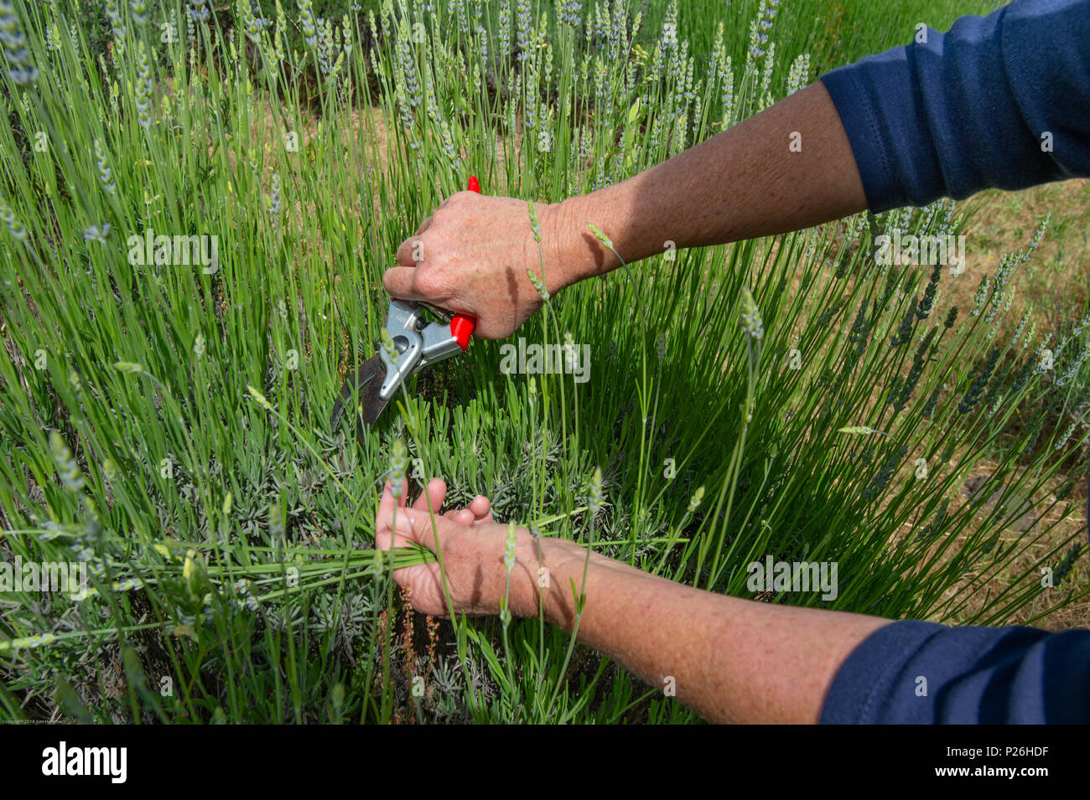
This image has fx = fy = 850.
closer one (pixel (962,104), the pruning shears at (407,353)) = pixel (962,104)
pixel (838,108) camera range = 50 centimeters
pixel (1035,69)/pixel (822,642) closer to camera = pixel (822,642)
distance from the pruning shears at (407,353) to pixel (1035,69) = 40 centimeters
point-to-point distance pixel (822,642)–pixel (962,104) = 31 centimeters
